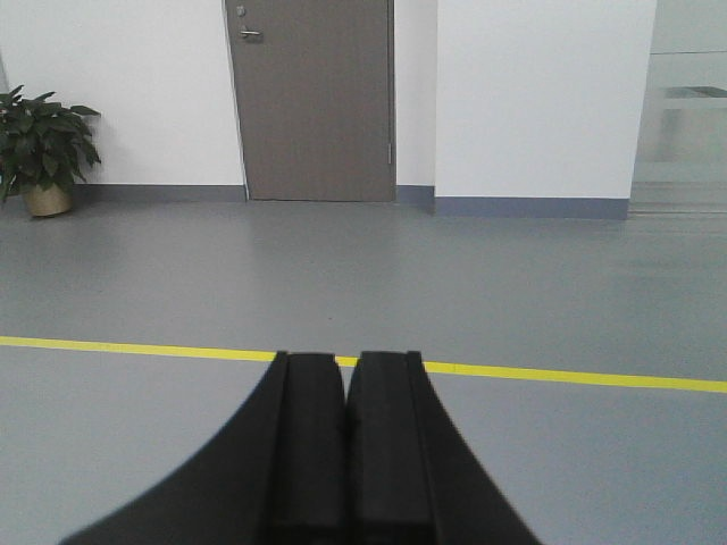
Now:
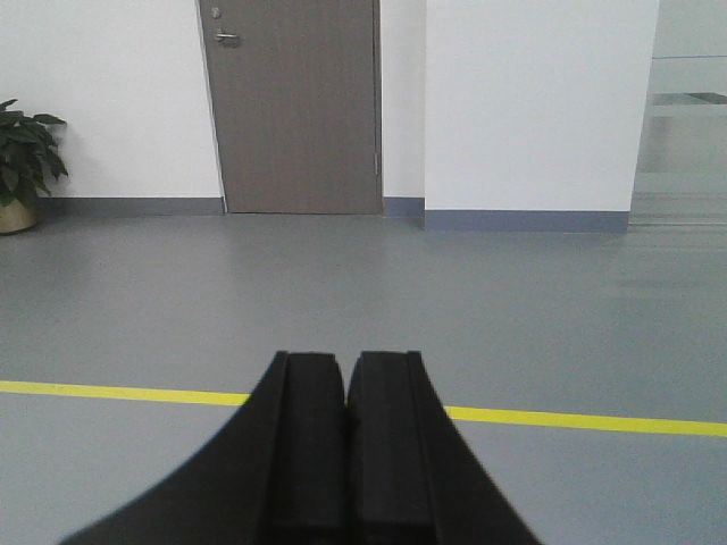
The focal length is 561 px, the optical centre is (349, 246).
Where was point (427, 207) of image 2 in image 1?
[437, 194]
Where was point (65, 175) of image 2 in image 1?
[98, 163]
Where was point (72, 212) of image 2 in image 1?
[104, 198]
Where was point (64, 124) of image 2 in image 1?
[98, 115]
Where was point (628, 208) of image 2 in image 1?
[628, 196]
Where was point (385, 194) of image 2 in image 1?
[398, 182]
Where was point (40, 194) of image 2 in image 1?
[76, 181]
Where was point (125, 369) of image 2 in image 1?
[161, 332]
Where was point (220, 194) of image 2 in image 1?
[243, 182]
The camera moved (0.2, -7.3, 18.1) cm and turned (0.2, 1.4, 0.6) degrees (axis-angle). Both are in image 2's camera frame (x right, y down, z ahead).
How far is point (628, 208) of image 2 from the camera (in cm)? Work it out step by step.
In image 1: (628, 196)
Lens distortion: small
Without the rotation = (628, 196) rotated by (-0.2, -1.4, -0.6) degrees = (611, 196)
Disparity in x = 611 - 628 = -17 px
Pixels from centre = 611 - 349 = 262 px
Depth = (focal length · move right - pixels from centre · move ahead) / disparity = (561 · 0.2 - 262 · 18.1) / (-17) = (112.2 - 4742.2) / (-17) = -4630 / (-17) = 272.4 cm
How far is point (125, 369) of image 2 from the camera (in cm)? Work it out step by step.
In image 1: (161, 332)
Lens distortion: small
Without the rotation = (161, 332) rotated by (-0.2, -1.4, -0.6) degrees = (146, 337)
Disparity in y = 337 - 369 = -32 px
Pixels from centre = 337 - 246 = 91 px
Depth = (focal length · move down - pixels from centre · move ahead) / disparity = (561 · (-7.3) - 91 · 18.1) / (-32) = (-4095.3 - 1647.1) / (-32) = -5742.4 / (-32) = 179.4 cm
